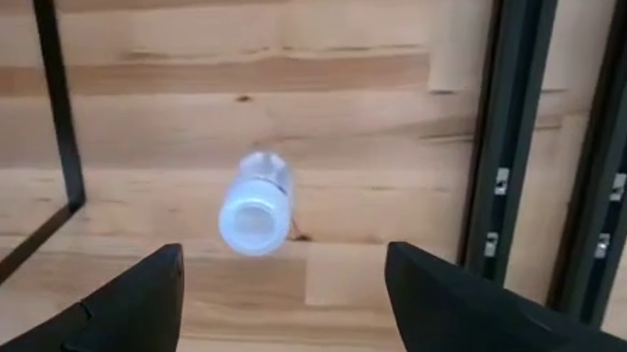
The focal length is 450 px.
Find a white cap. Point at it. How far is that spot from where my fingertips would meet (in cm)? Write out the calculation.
Where the fingertips would meet: at (292, 260), depth ≈ 10.9 cm
White cap: at (254, 217), depth ≈ 20.0 cm
Ahead = object depth - fingertip depth = 20.0 - 10.9 = 9.1 cm
Right of the fingertips ≈ -0.8 cm
Down from the fingertips ≈ -0.4 cm
Straight-line distance = √(ahead² + right² + down²) = √(9.1² + (-0.8)² + (-0.4)²) = 9.1 cm
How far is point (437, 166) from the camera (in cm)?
25.0
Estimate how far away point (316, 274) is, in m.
0.28
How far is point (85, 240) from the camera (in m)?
0.29
